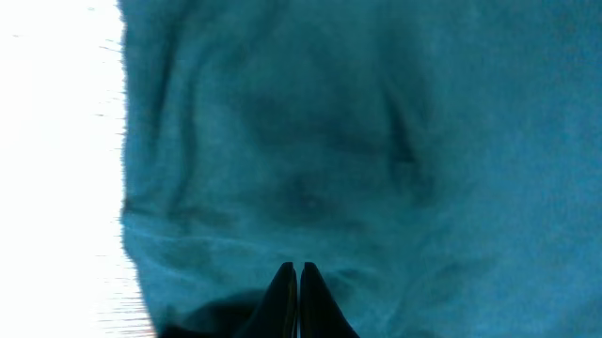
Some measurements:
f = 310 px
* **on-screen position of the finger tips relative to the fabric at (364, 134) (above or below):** below
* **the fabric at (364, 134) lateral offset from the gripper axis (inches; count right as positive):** 1.0
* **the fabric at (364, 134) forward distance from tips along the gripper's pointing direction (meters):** 0.046
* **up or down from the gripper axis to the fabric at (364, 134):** up
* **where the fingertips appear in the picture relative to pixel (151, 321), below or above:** above
